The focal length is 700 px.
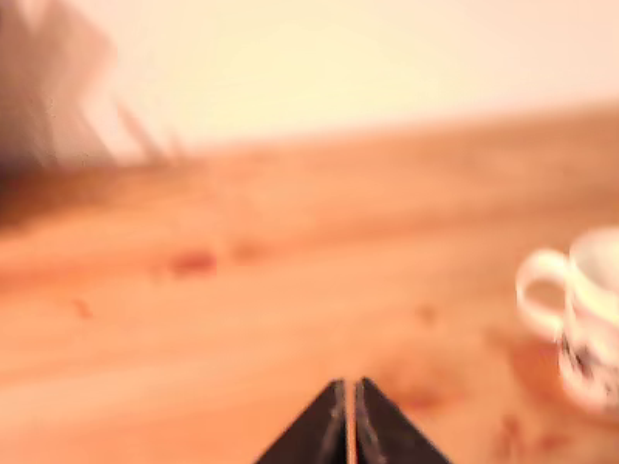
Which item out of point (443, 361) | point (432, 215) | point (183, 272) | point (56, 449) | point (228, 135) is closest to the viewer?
point (56, 449)

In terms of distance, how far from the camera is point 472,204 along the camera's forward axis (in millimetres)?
661

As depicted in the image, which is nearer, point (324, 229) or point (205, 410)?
point (205, 410)

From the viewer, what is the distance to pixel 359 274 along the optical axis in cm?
55.8

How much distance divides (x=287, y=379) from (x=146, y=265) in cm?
18.2

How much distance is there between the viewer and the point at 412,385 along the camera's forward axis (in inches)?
17.58

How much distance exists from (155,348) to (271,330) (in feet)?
0.268

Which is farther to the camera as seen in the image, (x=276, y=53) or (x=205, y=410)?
(x=276, y=53)

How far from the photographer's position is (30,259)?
586 mm

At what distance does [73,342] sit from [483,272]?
0.315 m

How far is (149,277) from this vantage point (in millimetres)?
558

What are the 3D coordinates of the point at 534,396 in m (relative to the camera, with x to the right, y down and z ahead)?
(0.141, 0.104, 0.435)

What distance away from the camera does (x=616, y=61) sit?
0.793 meters

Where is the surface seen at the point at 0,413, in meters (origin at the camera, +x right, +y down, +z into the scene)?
(-0.191, 0.113, 0.435)

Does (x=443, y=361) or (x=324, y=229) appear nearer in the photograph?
(x=443, y=361)

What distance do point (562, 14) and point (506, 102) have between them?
0.106 m

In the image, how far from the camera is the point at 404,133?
773 mm

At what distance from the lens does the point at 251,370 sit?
18.25 inches

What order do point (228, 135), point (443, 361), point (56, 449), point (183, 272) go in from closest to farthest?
point (56, 449) → point (443, 361) → point (183, 272) → point (228, 135)

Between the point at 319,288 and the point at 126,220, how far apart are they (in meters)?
0.209

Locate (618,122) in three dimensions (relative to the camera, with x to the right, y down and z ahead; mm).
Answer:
(367, -130, 830)

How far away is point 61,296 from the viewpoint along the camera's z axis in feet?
1.768

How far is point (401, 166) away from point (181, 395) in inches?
15.02
